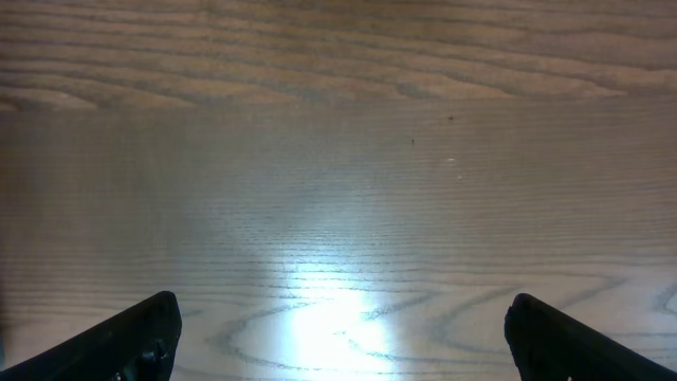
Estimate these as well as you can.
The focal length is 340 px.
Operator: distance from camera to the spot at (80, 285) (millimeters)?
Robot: Approx. 299 millimeters.
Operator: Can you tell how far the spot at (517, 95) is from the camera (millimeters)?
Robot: Approx. 297 millimeters.
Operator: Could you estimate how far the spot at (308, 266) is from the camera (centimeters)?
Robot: Approx. 31.3 centimeters.
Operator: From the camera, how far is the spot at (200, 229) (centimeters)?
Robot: Approx. 29.8 centimeters.
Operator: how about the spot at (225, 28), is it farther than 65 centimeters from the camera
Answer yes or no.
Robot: No.
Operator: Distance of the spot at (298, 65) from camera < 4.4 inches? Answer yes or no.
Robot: No.
